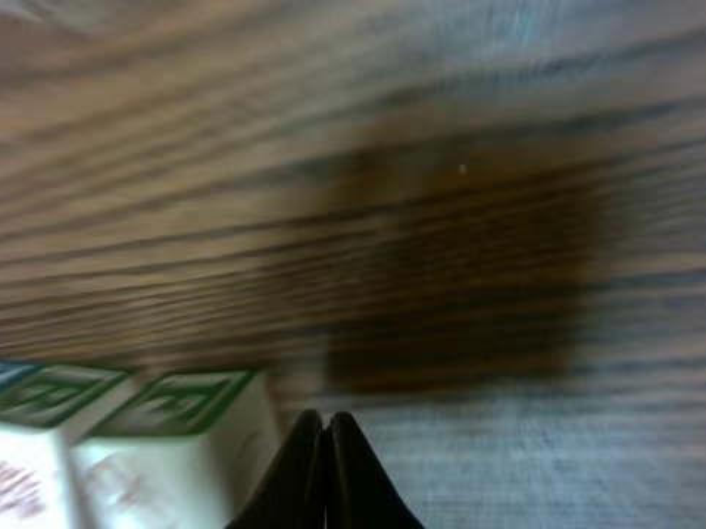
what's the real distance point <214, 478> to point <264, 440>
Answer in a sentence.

Point <264, 440> lies at a distance from point <214, 478> of about 0.7 inches.

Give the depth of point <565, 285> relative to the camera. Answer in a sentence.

The distance between the lens and point <565, 285> is 3.6 inches.

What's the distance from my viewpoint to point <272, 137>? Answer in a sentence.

In this image, the depth of point <272, 137> is roughly 3.8 inches.

